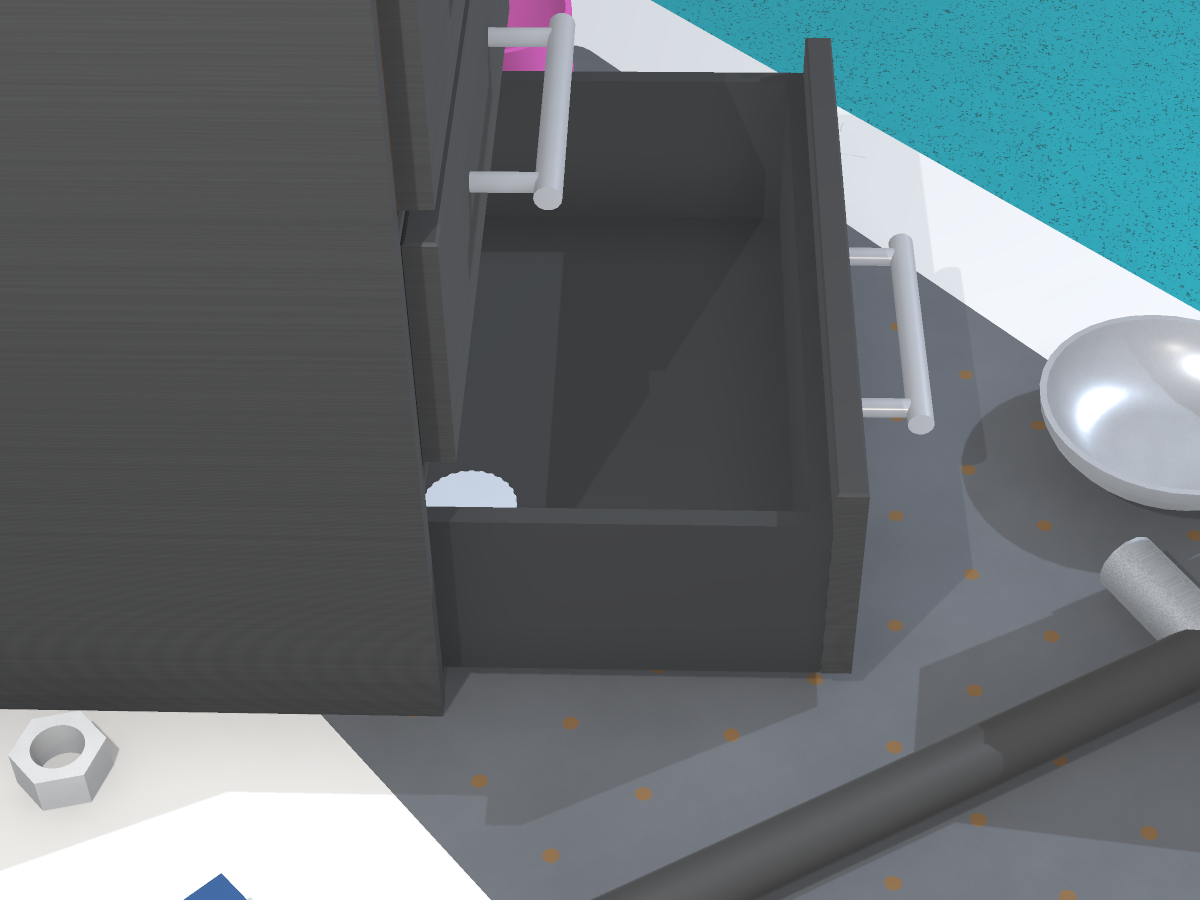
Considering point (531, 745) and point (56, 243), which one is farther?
point (531, 745)

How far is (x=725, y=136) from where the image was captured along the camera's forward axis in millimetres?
1014

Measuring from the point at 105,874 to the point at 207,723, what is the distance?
0.077m

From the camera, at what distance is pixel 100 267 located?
685mm

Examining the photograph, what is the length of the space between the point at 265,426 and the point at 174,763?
16.7 cm

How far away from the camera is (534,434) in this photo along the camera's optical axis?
3.070ft

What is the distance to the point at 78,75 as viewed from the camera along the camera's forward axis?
63.4cm

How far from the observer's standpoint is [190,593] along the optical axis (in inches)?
31.19

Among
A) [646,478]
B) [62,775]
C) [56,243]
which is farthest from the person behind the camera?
[646,478]

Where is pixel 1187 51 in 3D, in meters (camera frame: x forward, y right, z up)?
(2.411, 0.670, 0.455)

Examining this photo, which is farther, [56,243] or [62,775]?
[62,775]

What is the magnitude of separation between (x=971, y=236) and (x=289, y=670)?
0.431 m

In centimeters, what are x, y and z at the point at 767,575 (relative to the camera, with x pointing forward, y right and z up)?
(80.0, 6.3, -4.8)

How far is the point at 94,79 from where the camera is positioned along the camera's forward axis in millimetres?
634

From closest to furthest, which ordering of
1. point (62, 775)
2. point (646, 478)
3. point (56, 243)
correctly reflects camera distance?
point (56, 243), point (62, 775), point (646, 478)

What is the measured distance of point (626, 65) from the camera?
3.840 feet

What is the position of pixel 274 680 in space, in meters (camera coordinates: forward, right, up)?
(0.826, -0.127, -0.090)

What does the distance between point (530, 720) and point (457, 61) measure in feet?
0.847

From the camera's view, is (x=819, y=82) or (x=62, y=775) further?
(x=819, y=82)

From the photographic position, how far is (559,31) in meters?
0.865

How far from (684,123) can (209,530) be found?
1.164 ft

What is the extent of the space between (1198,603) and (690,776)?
215 mm

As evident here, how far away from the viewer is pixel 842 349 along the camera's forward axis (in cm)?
82.5
